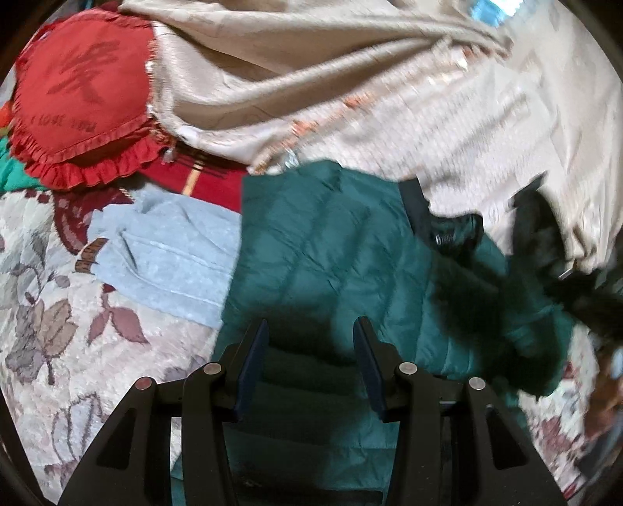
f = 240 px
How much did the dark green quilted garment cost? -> Can't tell from the photo.
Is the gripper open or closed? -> The gripper is open, with a gap between its two black fingers.
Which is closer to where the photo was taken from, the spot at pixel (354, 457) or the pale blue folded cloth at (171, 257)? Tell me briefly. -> The spot at pixel (354, 457) sits closer.
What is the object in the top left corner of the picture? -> It is a red round cushion with a ruffled edge.
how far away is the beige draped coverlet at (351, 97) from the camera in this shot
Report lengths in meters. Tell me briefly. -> Roughly 0.281 metres.
